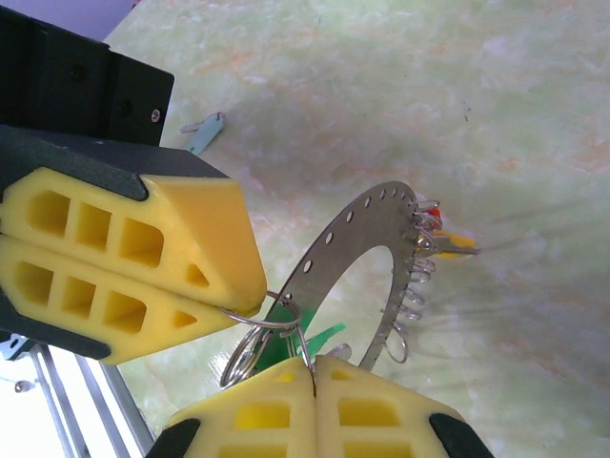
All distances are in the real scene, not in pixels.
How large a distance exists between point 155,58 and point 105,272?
0.451 meters

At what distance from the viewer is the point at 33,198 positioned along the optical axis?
86 millimetres

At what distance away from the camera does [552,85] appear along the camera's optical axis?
0.259 m

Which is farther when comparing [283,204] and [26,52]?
[283,204]

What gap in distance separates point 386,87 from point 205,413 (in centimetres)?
30.1

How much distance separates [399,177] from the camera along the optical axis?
276 millimetres

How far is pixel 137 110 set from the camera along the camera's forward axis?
0.429 ft

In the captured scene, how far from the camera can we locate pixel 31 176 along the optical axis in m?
0.085

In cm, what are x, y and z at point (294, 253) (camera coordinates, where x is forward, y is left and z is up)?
(28.5, 1.0, -1.8)

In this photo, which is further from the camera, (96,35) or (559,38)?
(96,35)

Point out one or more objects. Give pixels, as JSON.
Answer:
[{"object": "keyring", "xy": [349, 238]}]

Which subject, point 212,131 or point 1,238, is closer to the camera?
point 1,238

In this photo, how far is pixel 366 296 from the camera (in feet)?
0.830

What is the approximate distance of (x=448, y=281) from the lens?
23.7 cm

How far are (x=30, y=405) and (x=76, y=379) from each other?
52 mm

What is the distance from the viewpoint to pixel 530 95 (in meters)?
0.262

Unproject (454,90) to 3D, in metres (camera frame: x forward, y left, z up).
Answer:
(0.287, -0.114, 0.108)

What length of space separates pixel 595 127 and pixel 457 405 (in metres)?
0.198
